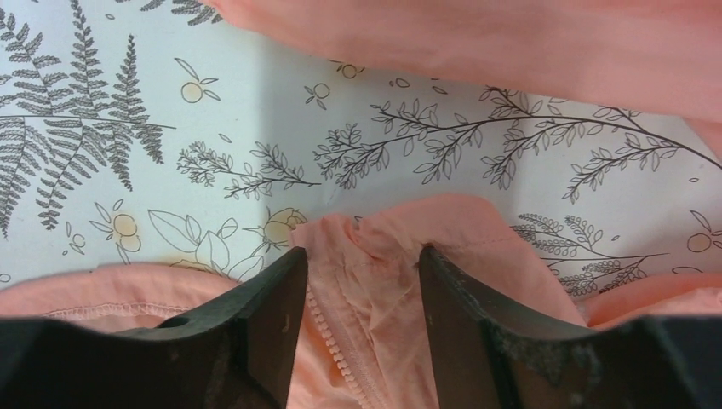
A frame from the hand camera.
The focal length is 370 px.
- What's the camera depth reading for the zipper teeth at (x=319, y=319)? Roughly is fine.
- about 151 millimetres
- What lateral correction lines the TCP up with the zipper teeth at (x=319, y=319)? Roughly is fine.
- left: 18 millimetres
